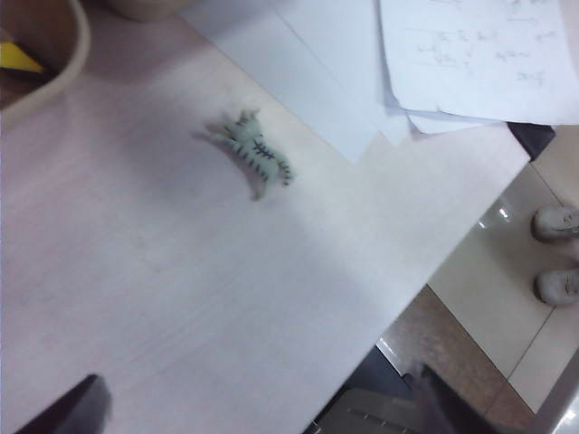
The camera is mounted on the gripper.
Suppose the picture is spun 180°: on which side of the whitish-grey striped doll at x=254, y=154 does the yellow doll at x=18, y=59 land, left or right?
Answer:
right
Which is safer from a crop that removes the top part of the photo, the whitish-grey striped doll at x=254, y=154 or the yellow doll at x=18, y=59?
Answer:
the whitish-grey striped doll
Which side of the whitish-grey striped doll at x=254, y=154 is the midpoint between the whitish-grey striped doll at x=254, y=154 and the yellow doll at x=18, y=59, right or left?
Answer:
left
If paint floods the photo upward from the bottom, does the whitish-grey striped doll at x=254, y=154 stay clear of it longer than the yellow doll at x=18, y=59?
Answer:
no
